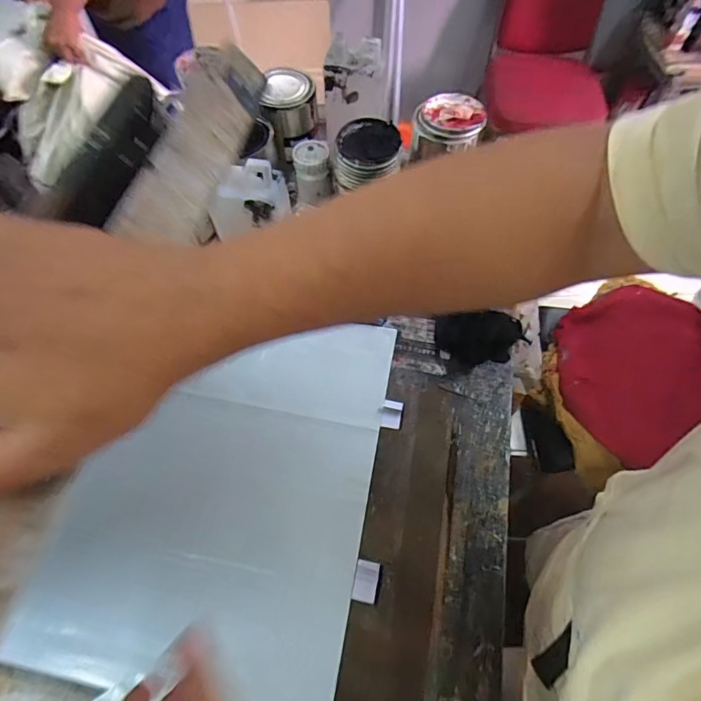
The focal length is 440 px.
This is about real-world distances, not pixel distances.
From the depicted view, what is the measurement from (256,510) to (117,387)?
0.427m

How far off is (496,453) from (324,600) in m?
0.287

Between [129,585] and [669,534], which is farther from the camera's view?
[129,585]

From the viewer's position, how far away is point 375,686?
491mm

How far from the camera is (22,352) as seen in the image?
158 millimetres

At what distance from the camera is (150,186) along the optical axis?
23.9cm

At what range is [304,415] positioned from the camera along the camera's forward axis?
0.624 m

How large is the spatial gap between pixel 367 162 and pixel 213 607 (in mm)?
633

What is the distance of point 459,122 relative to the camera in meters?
0.683

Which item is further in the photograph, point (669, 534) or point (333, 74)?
point (333, 74)

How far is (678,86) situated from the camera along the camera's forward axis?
1650 millimetres

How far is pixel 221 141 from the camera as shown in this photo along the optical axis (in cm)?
27.9

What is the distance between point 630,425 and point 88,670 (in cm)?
86.4

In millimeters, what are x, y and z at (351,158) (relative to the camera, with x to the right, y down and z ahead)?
(2, -290, 664)

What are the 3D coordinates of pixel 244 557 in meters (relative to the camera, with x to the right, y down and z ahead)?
(-0.129, 0.253, 0.537)

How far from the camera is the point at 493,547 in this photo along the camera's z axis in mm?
536

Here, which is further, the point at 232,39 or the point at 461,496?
the point at 232,39

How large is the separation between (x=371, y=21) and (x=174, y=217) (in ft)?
6.603

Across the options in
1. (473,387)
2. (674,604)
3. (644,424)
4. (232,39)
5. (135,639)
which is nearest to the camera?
(674,604)

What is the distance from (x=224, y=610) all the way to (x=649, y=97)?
7.848ft

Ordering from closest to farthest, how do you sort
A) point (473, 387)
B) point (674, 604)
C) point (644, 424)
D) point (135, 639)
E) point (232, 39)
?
point (674, 604), point (135, 639), point (473, 387), point (644, 424), point (232, 39)

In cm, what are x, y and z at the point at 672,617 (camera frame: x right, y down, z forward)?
(17.3, 14.4, 23.6)

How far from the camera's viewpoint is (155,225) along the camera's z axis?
23.7 cm
